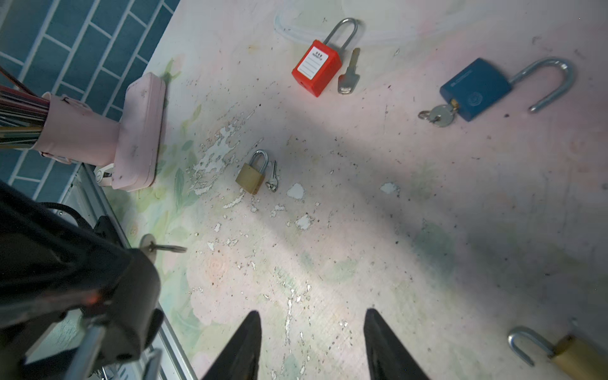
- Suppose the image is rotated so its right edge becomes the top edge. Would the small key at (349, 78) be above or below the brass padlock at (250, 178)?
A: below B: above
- B
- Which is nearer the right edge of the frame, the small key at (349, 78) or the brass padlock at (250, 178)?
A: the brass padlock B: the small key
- B
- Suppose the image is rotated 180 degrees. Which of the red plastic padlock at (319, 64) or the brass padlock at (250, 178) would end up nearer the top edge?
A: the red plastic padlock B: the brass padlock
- B
